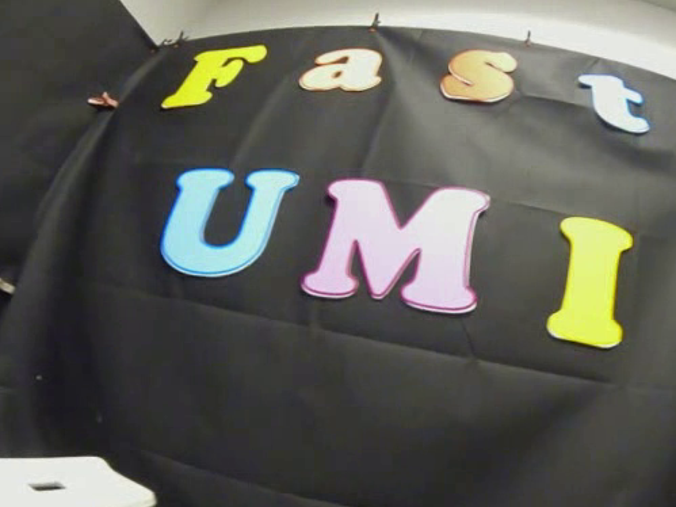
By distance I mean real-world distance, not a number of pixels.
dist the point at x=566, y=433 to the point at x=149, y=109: 60.6in
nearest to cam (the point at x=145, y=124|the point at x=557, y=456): the point at x=557, y=456
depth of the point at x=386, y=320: 32.2in
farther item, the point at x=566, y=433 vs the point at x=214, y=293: the point at x=214, y=293
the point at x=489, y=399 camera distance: 27.7in
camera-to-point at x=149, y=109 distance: 51.4in
